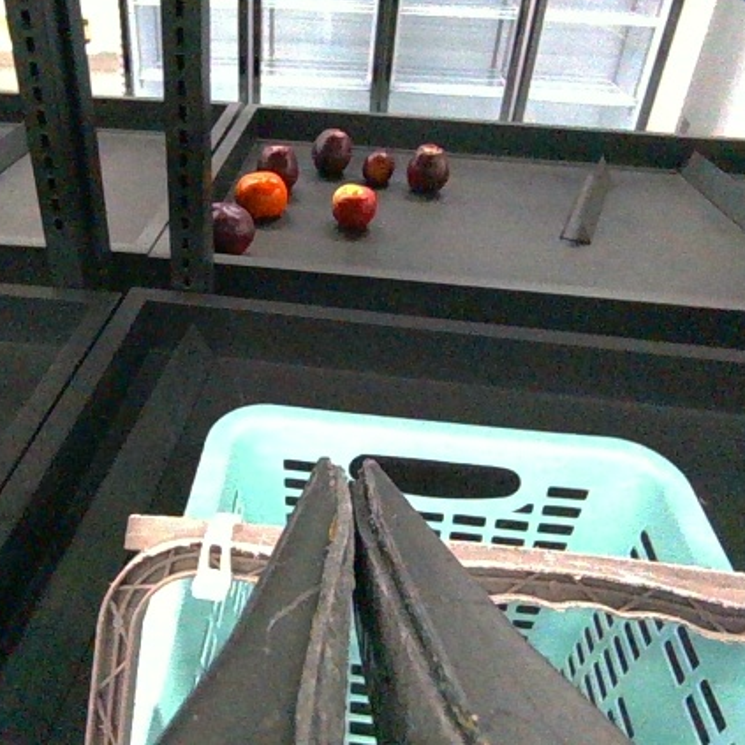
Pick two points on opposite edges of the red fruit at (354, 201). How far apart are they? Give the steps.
Physical size: about 7.5 cm
Endpoints: (354, 184), (354, 229)
Apparent size = 229 - 184 = 45 px
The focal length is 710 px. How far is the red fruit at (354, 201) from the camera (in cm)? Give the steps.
Depth = focal length * physical size / apparent size = 710 * 7.5 / 45 = 118.3 cm
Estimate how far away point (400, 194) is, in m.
1.310
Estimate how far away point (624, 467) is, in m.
0.426
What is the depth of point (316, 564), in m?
0.073
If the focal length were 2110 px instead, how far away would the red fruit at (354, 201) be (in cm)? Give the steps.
Depth = focal length * physical size / apparent size = 2110 * 7.5 / 45 = 351.7 cm
